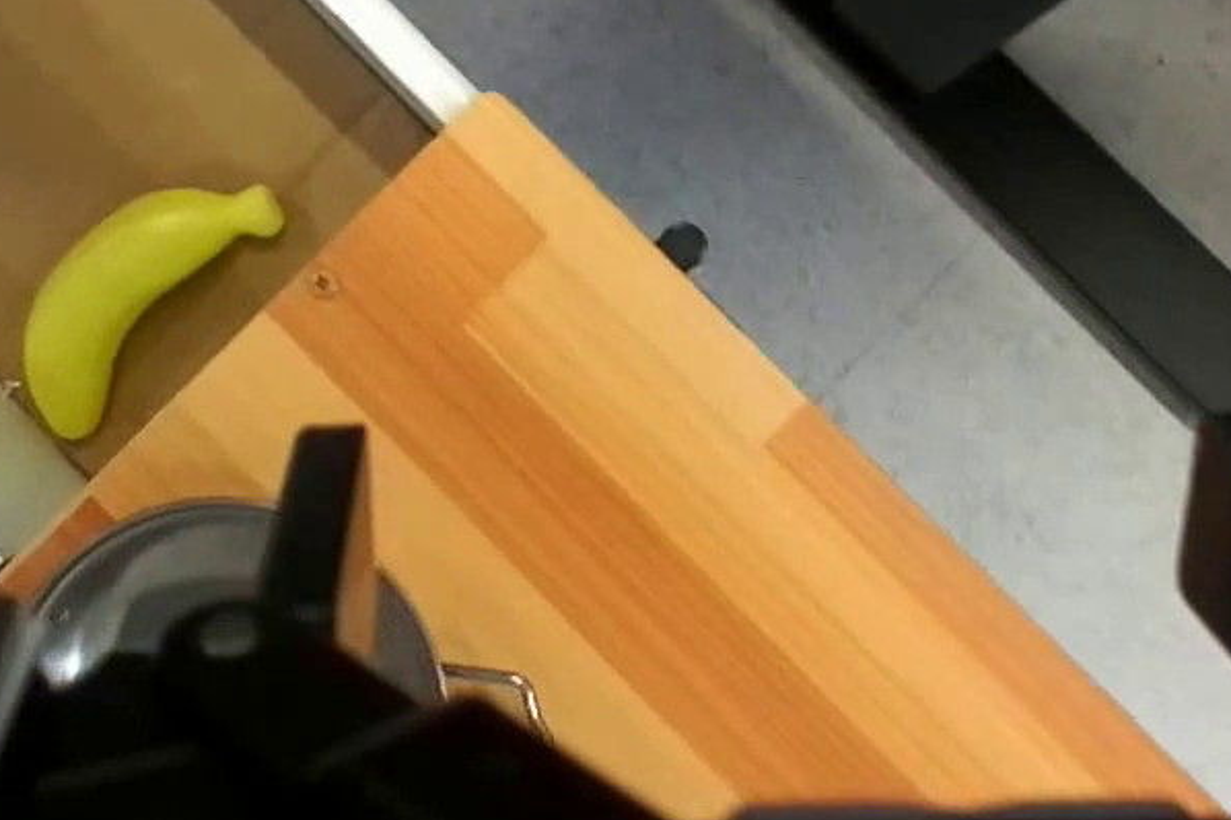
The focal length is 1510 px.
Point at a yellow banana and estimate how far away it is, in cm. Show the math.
Position in the image: (118, 291)
Opposite edges: (28, 399), (222, 191)
Size in the image = √((222 - 28)² + (399 - 191)²) = 284 px
True size ≈ 8.4 cm
Distance from the camera = focal length × true size / size in the image = 1510 × 8.4 / 284 = 44.7 cm
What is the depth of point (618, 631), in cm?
35.3
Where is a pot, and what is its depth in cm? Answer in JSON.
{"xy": [147, 567], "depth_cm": 34.8}
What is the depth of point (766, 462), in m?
0.353
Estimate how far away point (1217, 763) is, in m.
0.991
